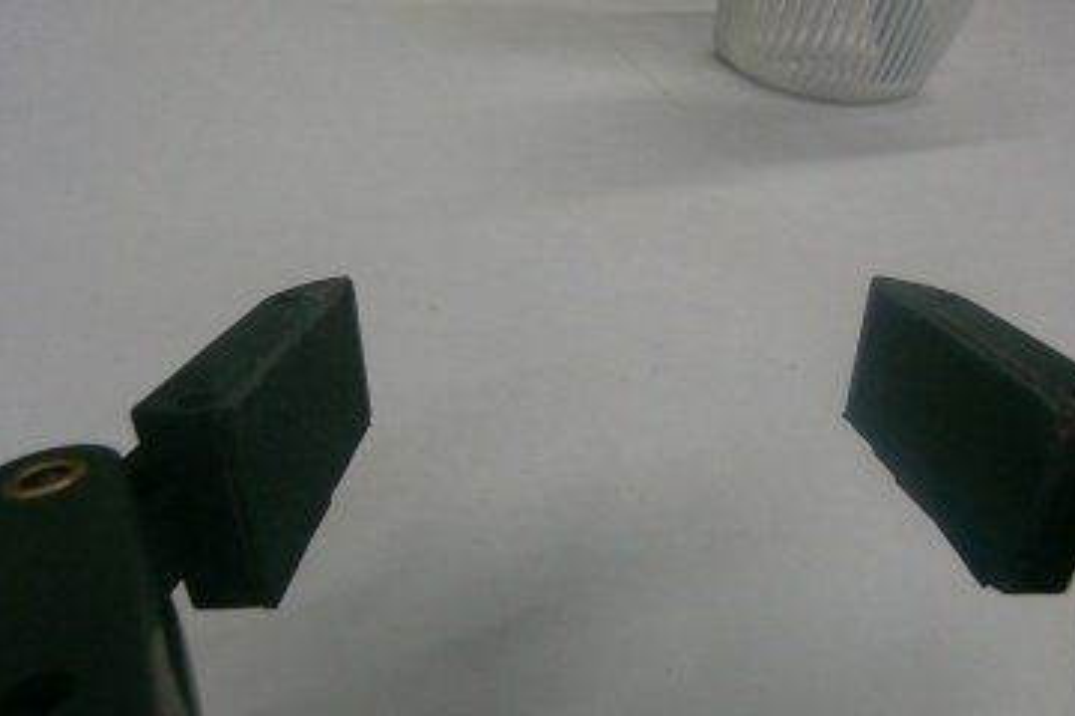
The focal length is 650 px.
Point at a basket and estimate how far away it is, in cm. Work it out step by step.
Pixel: (840, 46)
Edges: (715, 52), (945, 52)
Apparent span = 945 − 715 = 230 px
True span ≈ 11.7 cm
Distance = focal length × true span / apparent span = 650 × 11.7 / 230 = 33.1 cm
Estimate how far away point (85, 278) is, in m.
0.17
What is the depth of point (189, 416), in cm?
6.7
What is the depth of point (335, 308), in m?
0.09
